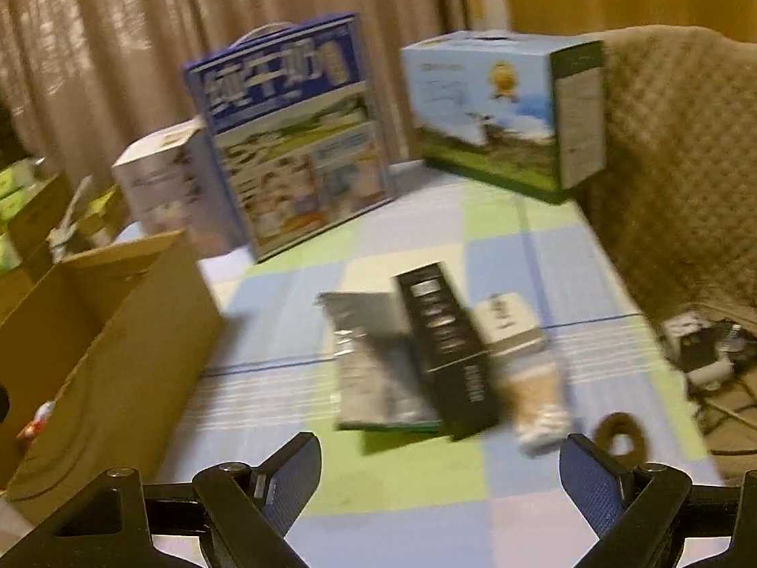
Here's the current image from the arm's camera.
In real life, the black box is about 0.145m long.
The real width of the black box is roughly 0.048m.
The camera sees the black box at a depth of 0.350m.
